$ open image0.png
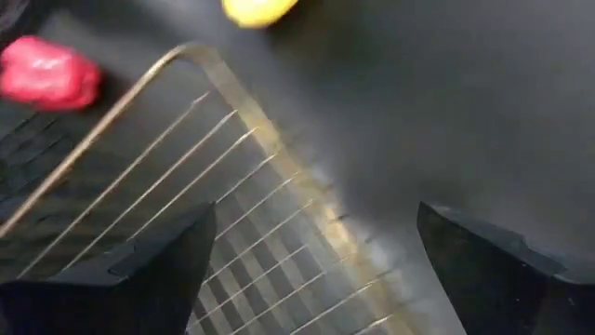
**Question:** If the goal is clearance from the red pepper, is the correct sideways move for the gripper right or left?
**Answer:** Right.

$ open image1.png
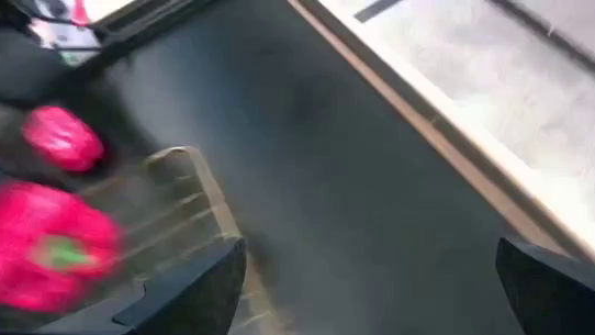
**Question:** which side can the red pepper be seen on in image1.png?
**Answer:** Left.

